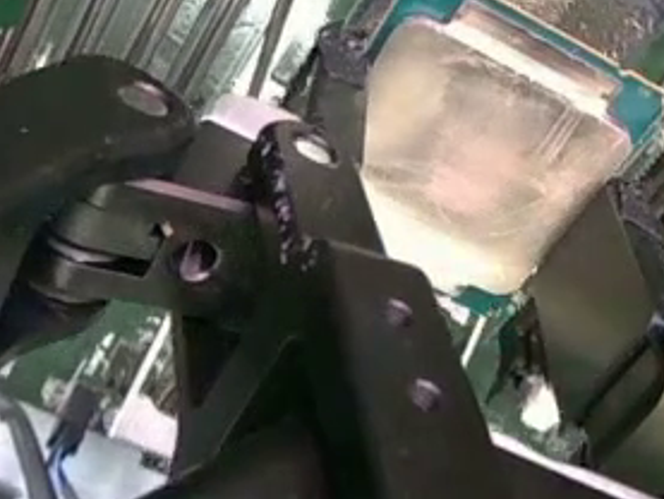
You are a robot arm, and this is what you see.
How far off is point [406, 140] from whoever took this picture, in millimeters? 145 mm
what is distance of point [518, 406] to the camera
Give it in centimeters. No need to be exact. 22 cm
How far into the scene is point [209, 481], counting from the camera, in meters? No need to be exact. 0.07 m
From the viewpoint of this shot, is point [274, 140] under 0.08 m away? nope
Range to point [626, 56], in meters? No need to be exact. 0.18 m
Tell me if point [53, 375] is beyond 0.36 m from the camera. nope
